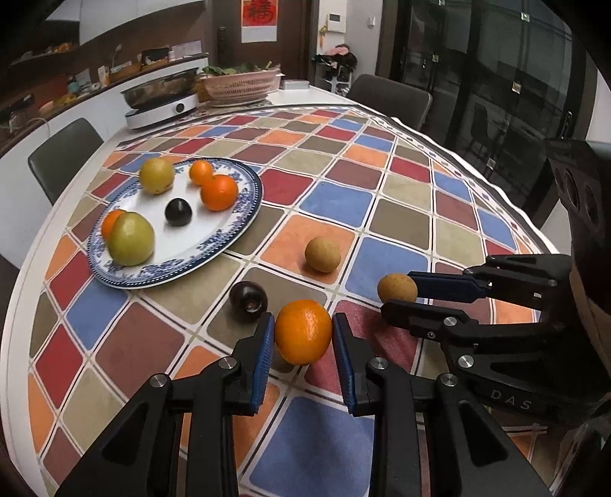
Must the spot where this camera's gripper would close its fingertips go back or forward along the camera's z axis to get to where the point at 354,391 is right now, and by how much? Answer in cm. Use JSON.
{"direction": "back", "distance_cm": 6.2}

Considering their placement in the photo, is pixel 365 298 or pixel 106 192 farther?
pixel 106 192

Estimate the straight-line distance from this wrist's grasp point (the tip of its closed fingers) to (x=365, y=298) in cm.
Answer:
6.2

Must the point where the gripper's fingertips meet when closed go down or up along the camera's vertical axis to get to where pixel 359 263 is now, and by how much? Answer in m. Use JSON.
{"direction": "up", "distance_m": 0.032}

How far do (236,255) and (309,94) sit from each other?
791 mm

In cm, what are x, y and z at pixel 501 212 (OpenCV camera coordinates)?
(32.4, -7.7, 27.5)

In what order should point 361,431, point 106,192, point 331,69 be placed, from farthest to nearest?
1. point 331,69
2. point 106,192
3. point 361,431

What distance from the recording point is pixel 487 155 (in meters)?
0.890

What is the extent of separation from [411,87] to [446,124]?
34.28 inches

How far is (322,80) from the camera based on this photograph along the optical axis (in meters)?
1.625

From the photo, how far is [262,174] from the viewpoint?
281 millimetres

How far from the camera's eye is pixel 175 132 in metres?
0.429

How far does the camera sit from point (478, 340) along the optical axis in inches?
3.11

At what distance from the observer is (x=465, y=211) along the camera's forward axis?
261mm

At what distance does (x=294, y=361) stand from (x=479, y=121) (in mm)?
1467

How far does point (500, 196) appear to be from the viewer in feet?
1.011

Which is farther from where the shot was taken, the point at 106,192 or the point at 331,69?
the point at 331,69

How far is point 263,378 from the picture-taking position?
0.080m

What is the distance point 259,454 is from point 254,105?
0.733 meters

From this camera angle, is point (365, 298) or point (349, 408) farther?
point (365, 298)

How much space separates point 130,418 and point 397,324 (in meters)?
0.141

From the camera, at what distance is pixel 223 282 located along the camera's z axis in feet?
0.574

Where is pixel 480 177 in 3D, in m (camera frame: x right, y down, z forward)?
(0.353, -0.164, 0.346)

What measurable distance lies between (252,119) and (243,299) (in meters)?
0.470

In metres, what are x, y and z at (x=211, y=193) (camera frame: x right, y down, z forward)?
(-0.089, -0.064, 0.208)

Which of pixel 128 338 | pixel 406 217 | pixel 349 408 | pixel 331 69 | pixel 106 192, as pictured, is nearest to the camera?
pixel 349 408

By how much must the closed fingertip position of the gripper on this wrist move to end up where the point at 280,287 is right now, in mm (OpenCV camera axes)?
(-17, -14, 44)
